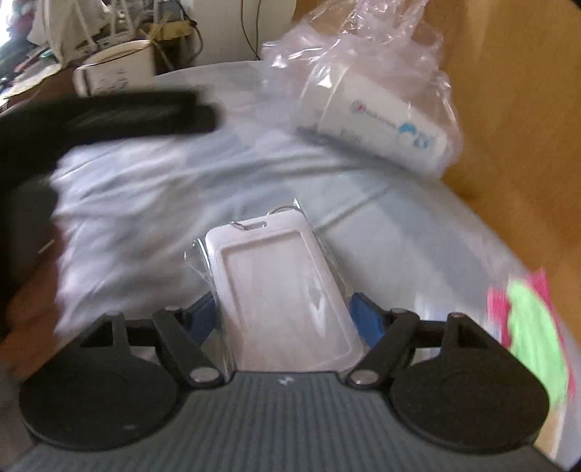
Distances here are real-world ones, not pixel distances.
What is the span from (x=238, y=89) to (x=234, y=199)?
241 mm

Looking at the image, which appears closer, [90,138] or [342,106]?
[90,138]

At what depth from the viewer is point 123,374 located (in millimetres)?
50

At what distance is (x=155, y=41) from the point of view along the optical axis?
0.436m

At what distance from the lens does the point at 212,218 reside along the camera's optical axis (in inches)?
8.68

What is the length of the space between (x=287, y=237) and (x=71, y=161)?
294mm

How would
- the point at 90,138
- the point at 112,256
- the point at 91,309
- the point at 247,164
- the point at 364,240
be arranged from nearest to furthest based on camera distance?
the point at 90,138 < the point at 91,309 < the point at 112,256 < the point at 364,240 < the point at 247,164

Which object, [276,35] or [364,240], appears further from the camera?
[276,35]

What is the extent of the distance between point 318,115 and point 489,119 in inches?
8.67

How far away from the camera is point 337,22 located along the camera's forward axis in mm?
282

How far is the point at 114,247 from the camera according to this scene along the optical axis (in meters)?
0.191

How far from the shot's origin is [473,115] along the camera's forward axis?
0.854ft

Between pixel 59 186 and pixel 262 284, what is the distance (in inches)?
10.24

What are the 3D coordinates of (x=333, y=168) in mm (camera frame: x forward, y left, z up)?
(278, -50, 69)

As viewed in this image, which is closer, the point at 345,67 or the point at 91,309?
the point at 91,309

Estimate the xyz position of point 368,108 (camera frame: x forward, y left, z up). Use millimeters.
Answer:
(251, -86, 131)

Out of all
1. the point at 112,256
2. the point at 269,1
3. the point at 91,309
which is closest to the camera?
the point at 91,309

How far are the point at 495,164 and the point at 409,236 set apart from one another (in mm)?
181

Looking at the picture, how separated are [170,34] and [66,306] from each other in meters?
0.561

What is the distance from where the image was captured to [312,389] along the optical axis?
54 millimetres

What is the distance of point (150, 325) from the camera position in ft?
0.263

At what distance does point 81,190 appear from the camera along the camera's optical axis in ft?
0.733

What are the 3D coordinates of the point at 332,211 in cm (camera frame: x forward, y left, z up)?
(24.3, -4.2, 2.1)
